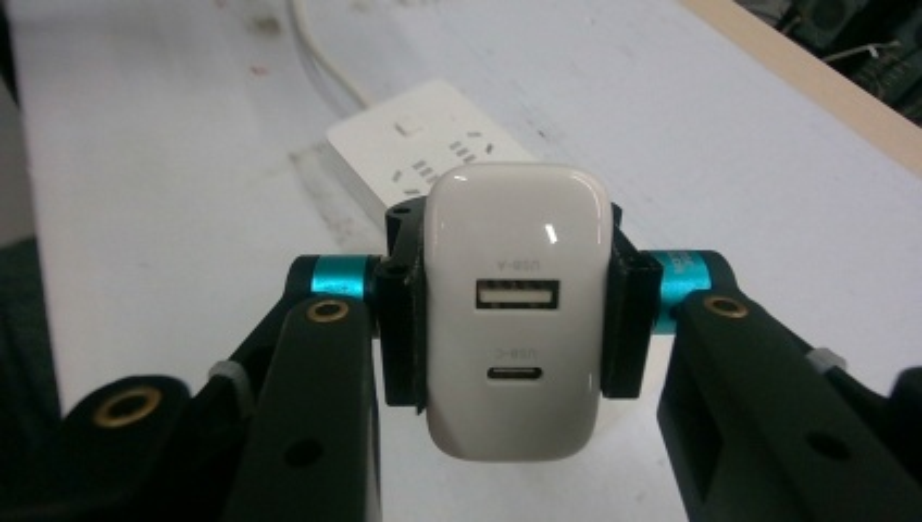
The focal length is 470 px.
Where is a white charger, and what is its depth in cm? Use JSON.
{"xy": [516, 225], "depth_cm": 9.0}
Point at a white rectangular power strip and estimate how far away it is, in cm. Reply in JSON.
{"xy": [425, 133], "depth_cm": 26.7}
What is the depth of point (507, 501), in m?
0.196
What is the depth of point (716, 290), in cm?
8.1
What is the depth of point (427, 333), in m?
0.095
